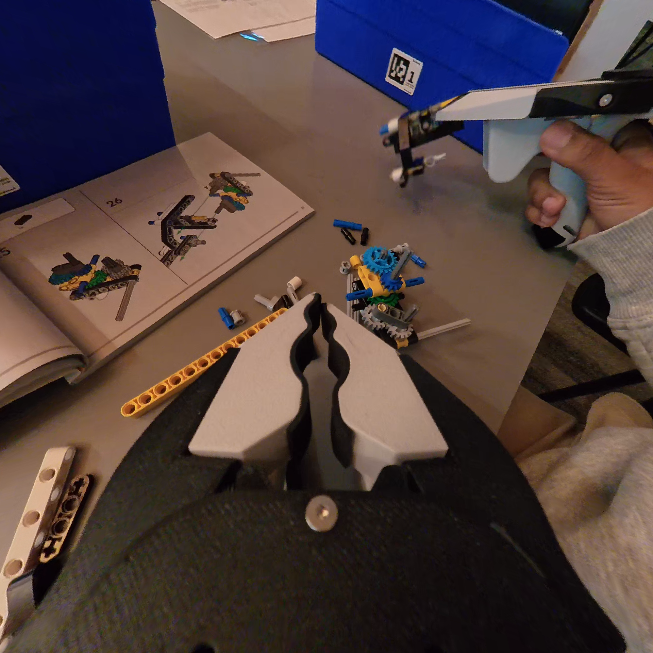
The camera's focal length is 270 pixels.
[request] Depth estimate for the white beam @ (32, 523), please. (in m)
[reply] 0.117
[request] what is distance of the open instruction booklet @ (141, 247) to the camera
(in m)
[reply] 0.184
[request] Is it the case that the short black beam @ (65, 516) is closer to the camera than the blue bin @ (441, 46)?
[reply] Yes
